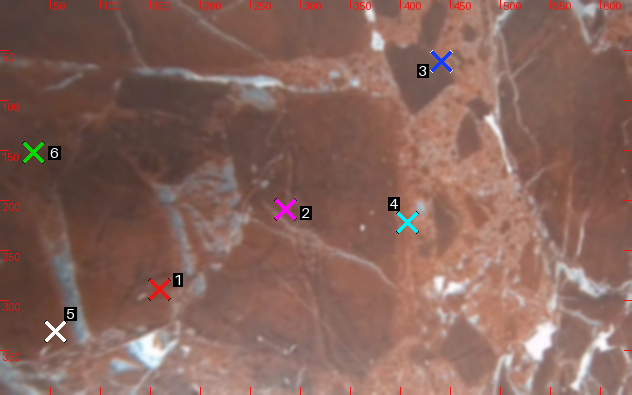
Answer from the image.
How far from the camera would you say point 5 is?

0.131 meters.

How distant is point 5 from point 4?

0.118 meters.

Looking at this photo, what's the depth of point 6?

0.130 meters.

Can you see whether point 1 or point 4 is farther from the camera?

Point 4.

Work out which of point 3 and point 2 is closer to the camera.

Point 2.

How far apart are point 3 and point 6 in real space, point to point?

0.139 meters.

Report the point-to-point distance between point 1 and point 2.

0.045 meters.

